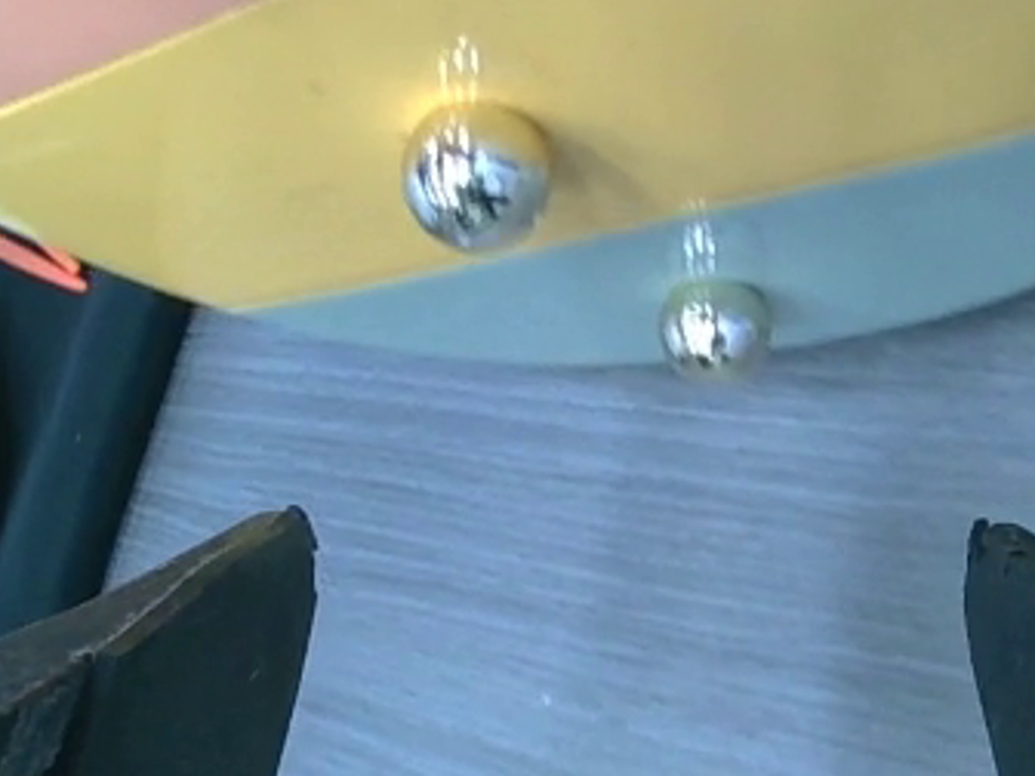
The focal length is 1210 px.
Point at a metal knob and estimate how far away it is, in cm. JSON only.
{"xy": [478, 177], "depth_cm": 17.6}
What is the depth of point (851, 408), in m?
0.290
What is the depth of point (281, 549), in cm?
13.9
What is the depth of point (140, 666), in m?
0.102
